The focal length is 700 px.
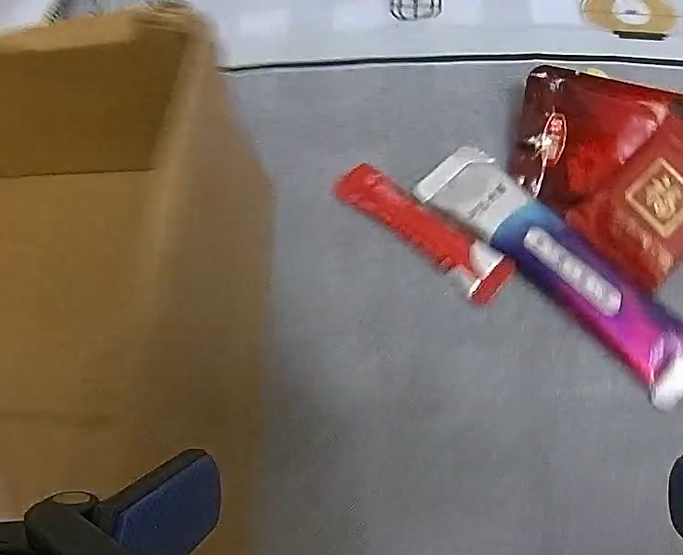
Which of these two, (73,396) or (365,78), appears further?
(365,78)

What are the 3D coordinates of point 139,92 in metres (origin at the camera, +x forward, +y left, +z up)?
(0.296, 0.093, 0.082)

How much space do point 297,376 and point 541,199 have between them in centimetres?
14.7

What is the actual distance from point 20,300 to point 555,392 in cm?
26.5

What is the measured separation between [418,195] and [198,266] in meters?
0.141

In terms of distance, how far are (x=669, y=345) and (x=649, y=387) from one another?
2.1cm

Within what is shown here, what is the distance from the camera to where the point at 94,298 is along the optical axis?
1.049 ft

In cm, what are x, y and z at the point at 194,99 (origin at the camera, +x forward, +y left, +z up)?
(25.1, 5.7, 6.6)

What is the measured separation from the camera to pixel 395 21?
1.344 feet

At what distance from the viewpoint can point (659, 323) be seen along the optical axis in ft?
0.950

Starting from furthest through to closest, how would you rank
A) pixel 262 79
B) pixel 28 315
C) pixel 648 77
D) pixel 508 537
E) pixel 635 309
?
1. pixel 262 79
2. pixel 648 77
3. pixel 28 315
4. pixel 635 309
5. pixel 508 537

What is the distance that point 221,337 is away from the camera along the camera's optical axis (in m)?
0.273

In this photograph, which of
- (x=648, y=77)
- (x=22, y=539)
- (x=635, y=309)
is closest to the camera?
(x=22, y=539)

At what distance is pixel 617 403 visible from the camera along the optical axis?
11.16 inches

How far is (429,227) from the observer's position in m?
0.340

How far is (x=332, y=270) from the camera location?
0.342m

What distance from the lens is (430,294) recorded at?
325mm

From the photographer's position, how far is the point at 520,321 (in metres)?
0.311

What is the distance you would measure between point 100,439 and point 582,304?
22.5cm

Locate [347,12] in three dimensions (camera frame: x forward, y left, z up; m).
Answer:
(0.420, 0.000, 0.168)

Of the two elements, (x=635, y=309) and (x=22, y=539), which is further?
(x=635, y=309)

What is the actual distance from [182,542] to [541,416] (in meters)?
0.204

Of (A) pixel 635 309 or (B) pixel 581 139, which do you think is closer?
(A) pixel 635 309
